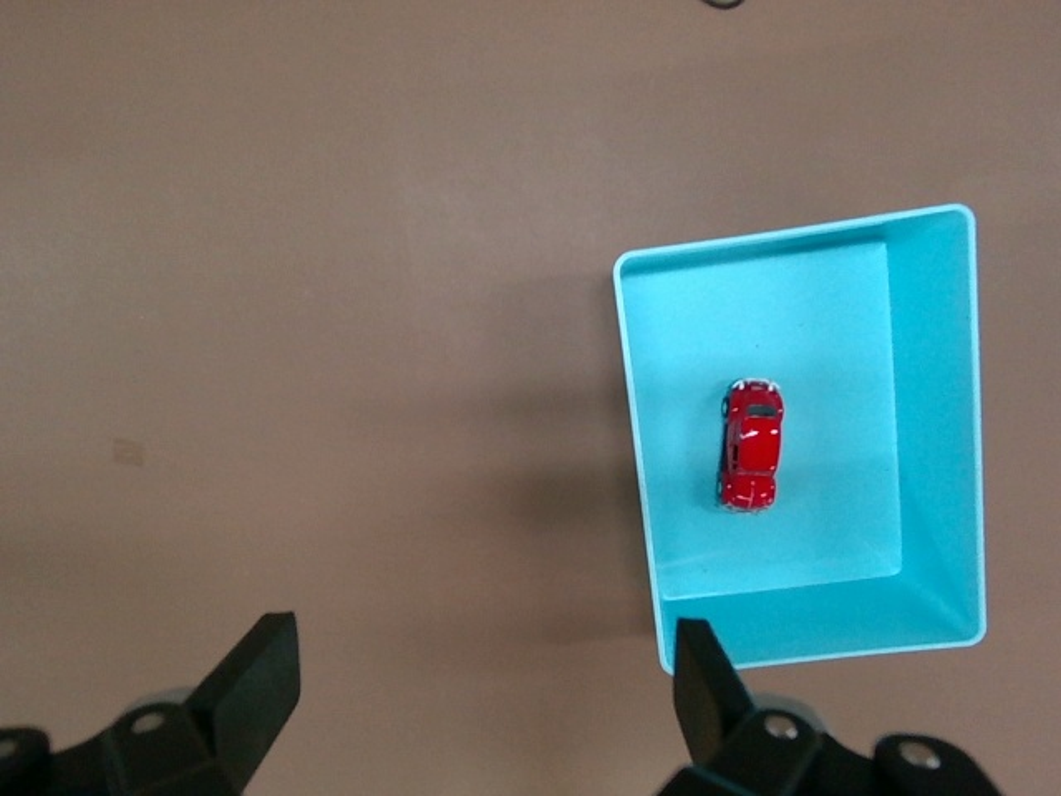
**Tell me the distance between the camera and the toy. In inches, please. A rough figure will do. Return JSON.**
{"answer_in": 20}

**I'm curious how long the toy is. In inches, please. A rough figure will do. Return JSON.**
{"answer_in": 4}

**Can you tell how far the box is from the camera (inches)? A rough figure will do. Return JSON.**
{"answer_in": 19}

